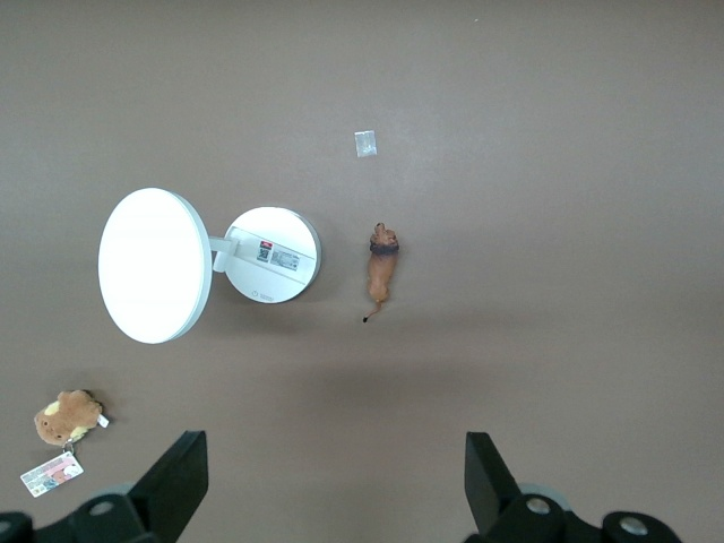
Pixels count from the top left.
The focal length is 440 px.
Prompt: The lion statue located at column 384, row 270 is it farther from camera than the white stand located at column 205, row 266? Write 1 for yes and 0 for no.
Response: 1

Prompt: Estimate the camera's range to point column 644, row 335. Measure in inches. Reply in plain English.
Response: Measured from the camera, point column 644, row 335 is 21.5 inches away.

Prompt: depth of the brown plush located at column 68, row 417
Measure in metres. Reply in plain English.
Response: From where the picture was taken, the brown plush located at column 68, row 417 is about 0.576 metres away.

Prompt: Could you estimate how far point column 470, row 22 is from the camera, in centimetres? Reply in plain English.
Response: Point column 470, row 22 lies at roughly 51.5 centimetres from the camera.

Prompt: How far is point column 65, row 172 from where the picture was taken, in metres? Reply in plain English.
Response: From where the picture was taken, point column 65, row 172 is about 0.568 metres away.

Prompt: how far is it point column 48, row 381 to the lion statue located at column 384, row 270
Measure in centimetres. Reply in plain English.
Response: The estimated distance from the lion statue located at column 384, row 270 to point column 48, row 381 is 49.8 centimetres.

